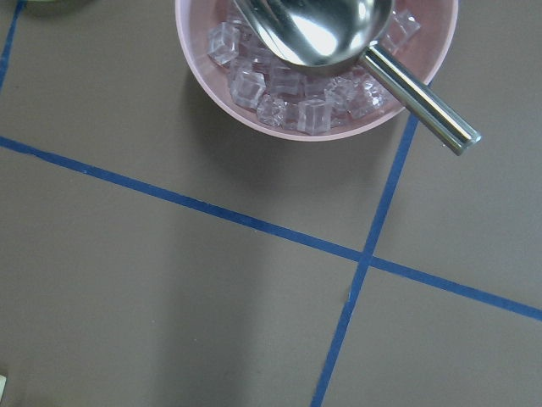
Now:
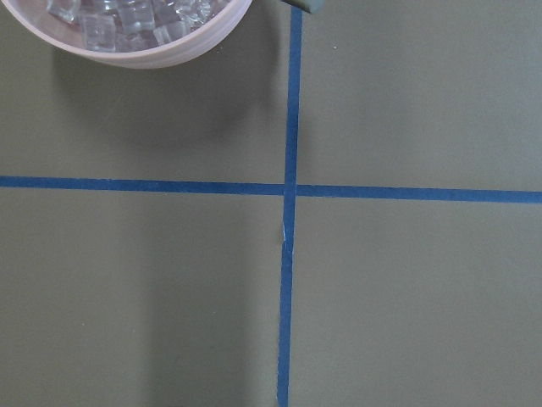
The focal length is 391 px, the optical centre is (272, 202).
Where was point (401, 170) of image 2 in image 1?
[468, 270]
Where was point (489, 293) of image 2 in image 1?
[509, 395]
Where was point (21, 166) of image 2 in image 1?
[133, 169]
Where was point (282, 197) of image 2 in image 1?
[357, 263]
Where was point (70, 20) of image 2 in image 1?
[221, 63]
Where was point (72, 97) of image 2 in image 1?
[195, 121]
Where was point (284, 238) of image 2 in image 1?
[348, 299]
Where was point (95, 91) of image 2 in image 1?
[217, 121]
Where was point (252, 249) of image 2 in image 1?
[317, 300]
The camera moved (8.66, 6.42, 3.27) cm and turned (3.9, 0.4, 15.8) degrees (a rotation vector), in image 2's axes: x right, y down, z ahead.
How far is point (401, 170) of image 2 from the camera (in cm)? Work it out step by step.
Match in image 1: (468, 270)
Lens distortion: small
Corrected for the turn = (468, 270) rotated by (-3.9, -0.4, -15.8) degrees = (481, 241)
Disparity in x = 481 - 401 = 80 px
Pixels from centre = 481 - 272 = 209 px
Depth = (focal length * move right - pixels from centre * move ahead) / disparity = (391 * 8.66 - 209 * 3.27) / 80 = (3386.06 - 683.43) / 80 = 2702.63 / 80 = 33.8 cm
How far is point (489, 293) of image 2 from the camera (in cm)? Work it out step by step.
Match in image 1: (509, 395)
Lens distortion: small
Corrected for the turn = (509, 395) rotated by (-3.9, -0.4, -15.8) degrees = (561, 353)
Disparity in x = 561 - 489 = 72 px
Pixels from centre = 561 - 272 = 289 px
Depth = (focal length * move right - pixels from centre * move ahead) / disparity = (391 * 8.66 - 289 * 3.27) / 72 = (3386.06 - 945.03) / 72 = 2441.03 / 72 = 33.9 cm
